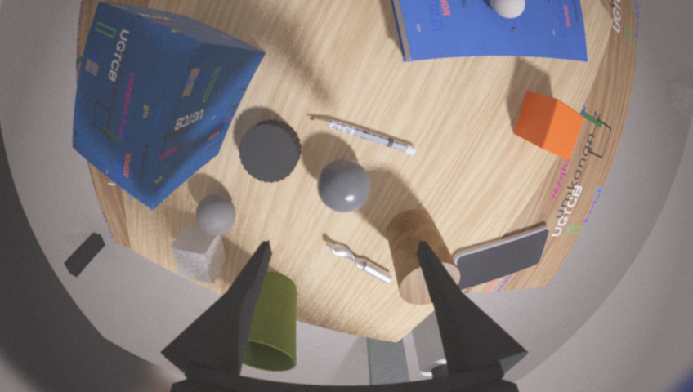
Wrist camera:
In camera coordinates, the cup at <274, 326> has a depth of 20.5 cm.
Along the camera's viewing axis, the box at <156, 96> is 8.7 cm out.
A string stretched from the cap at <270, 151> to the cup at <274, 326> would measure 15.9 cm.
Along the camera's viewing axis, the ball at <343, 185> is 17.7 cm out.
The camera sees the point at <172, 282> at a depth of 160.5 cm.
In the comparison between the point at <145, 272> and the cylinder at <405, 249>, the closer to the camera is the cylinder at <405, 249>.
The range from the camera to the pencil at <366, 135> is 19.3 cm.
